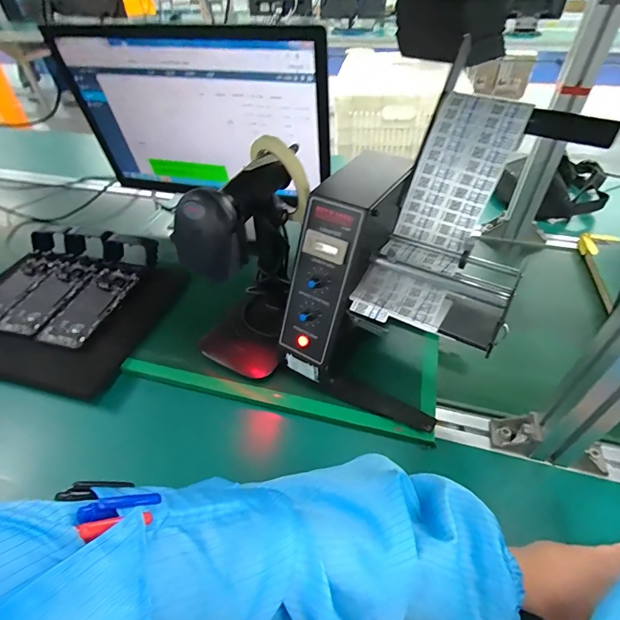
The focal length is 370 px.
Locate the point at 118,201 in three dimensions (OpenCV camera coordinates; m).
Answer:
(-0.451, -0.254, 0.862)

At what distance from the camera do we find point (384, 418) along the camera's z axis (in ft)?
1.438

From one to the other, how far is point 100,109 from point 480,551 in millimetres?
788

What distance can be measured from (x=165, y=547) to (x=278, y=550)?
3.02 inches

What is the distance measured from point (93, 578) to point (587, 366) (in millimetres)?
388

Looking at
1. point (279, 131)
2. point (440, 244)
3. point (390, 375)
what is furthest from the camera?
point (279, 131)

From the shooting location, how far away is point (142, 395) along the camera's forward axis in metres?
0.485

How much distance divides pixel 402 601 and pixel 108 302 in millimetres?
517

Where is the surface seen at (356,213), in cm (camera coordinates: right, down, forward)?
(4.6, -9.4, 36.0)

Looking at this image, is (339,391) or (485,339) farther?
(339,391)

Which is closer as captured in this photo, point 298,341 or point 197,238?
point 197,238

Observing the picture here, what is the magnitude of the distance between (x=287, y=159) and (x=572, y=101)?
461mm

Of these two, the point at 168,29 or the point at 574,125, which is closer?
the point at 574,125

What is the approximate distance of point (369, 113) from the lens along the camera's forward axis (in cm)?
132.3

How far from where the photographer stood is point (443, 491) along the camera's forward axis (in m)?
0.308

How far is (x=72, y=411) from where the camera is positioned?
0.470m

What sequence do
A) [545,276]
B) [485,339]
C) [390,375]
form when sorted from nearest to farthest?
[485,339] < [390,375] < [545,276]

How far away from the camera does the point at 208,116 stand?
1.952 ft

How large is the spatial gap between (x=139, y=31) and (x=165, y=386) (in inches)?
19.38

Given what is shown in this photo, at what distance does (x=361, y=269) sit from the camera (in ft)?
1.293

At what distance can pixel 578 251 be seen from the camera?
696 mm

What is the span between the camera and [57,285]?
0.583 m

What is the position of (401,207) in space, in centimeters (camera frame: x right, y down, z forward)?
(10.6, -11.8, 42.4)
